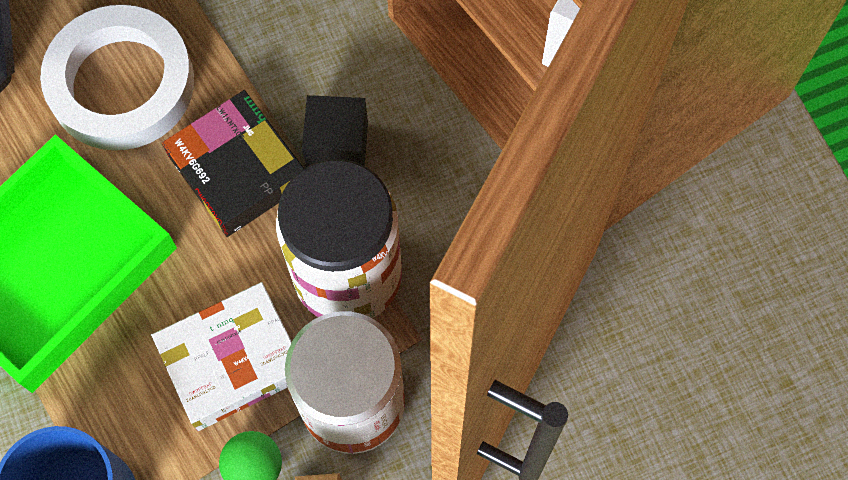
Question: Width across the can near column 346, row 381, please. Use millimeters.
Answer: Maybe 72 mm.

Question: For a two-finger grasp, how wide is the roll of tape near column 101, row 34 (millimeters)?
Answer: My estimate is 111 mm.

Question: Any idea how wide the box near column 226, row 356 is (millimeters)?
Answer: Something like 86 mm.

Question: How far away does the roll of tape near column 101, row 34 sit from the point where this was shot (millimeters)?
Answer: It's roughly 987 mm from the lens.

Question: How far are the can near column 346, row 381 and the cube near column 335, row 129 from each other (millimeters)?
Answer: They're about 216 mm apart.

